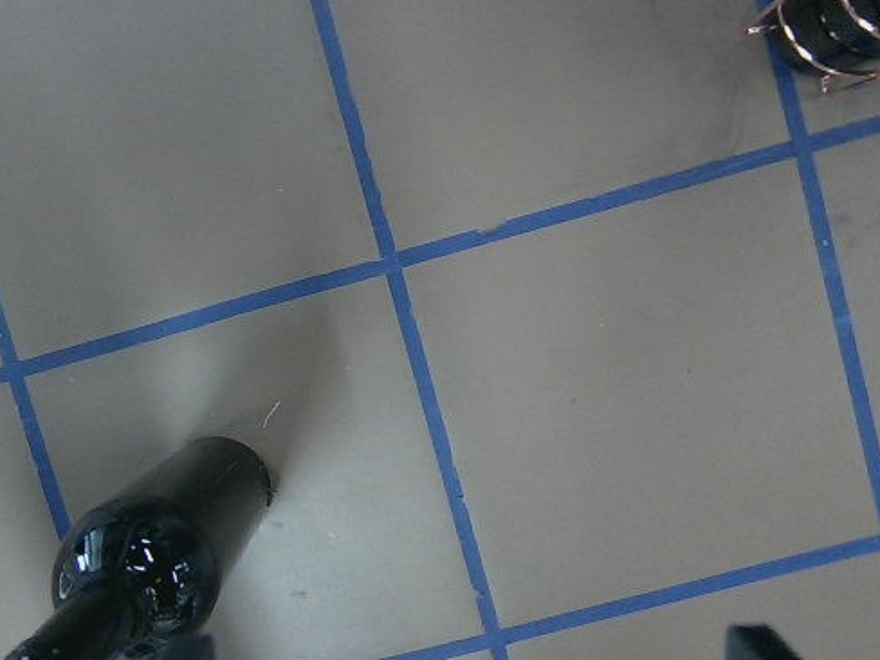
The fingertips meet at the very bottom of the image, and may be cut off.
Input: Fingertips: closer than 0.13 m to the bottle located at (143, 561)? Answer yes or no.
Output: No.
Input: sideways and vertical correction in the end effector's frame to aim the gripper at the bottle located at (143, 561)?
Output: 0.119 m to the left / 0.049 m down.
